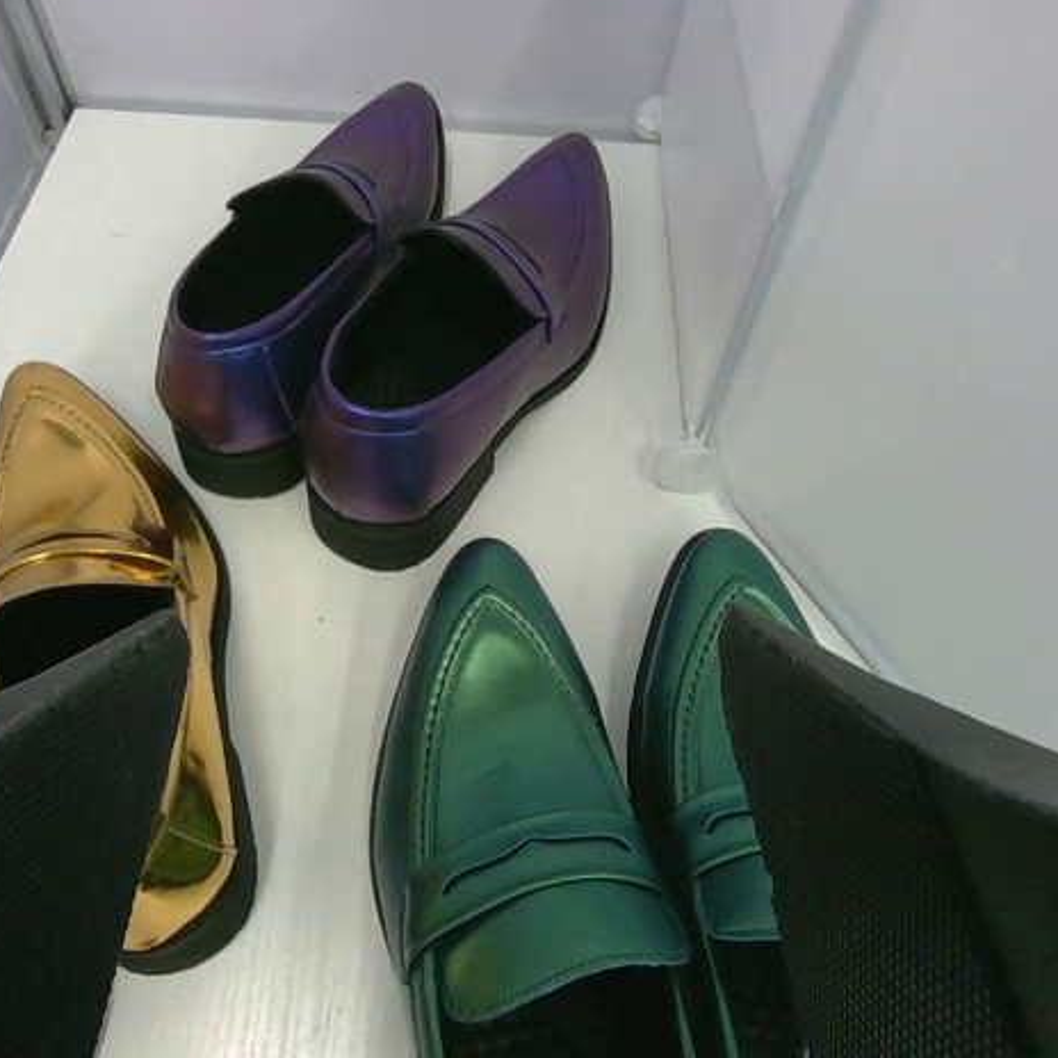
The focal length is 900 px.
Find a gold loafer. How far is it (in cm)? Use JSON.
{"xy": [101, 543], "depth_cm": 35.4}
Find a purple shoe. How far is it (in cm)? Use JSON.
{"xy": [263, 295], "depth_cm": 43.3}
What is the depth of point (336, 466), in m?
0.388
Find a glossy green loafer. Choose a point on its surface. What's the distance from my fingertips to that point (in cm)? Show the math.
Where the fingertips would meet: pixel (443, 628), depth: about 14.9 cm
Glossy green loafer: pixel (536, 938), depth: about 27.5 cm
Ahead = object depth - fingertip depth = 27.5 - 14.9 = 12.6 cm
Right of the fingertips: about 2.7 cm
Down from the fingertips: about 11.2 cm
Distance = sqrt(ahead^2 + right^2 + down^2) = sqrt(12.6^2 + 2.7^2 + 11.2^2) = 17.1 cm
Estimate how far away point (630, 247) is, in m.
0.562
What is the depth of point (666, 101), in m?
0.598
